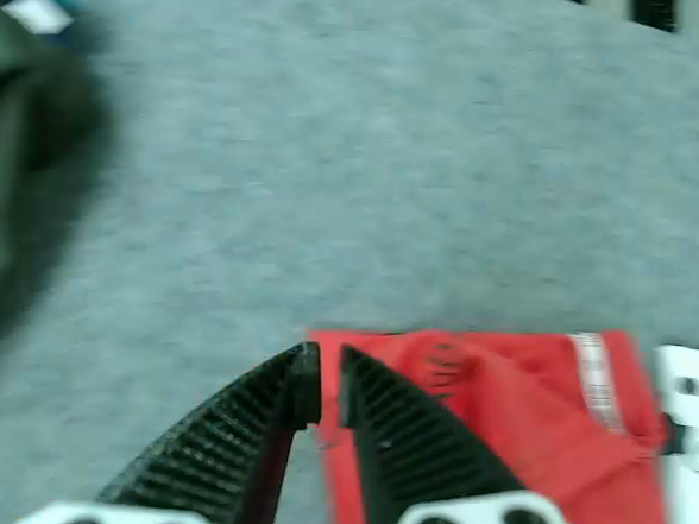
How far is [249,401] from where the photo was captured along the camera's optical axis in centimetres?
10.5

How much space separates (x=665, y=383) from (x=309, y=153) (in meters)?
0.230

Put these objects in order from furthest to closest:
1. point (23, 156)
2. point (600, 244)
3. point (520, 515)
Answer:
point (600, 244) → point (23, 156) → point (520, 515)

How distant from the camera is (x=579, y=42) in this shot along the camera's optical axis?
0.330 m

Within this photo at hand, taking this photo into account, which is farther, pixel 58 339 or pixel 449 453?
pixel 58 339

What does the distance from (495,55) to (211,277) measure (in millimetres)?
207

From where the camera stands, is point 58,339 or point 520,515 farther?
point 58,339

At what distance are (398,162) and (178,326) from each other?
0.144m

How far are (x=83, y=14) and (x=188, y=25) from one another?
5.1 cm

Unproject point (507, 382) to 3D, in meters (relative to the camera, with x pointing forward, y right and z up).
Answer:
(0.248, 0.071, -0.054)

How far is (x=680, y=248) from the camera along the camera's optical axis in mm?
330

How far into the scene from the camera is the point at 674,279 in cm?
32.6

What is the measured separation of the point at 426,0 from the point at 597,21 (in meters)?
0.111

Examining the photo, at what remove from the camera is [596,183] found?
323 millimetres

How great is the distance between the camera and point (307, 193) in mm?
285

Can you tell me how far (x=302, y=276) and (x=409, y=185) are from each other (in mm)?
78

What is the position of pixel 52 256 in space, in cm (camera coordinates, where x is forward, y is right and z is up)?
(25.6, -14.1, 0.3)

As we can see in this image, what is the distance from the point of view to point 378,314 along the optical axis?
0.938 ft

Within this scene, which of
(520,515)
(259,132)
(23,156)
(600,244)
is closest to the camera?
(520,515)

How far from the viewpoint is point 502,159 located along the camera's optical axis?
1.022 ft

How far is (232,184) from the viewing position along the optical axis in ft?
0.910

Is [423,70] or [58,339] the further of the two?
[423,70]

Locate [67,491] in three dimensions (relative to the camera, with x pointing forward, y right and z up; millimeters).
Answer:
(249, -130, -105)
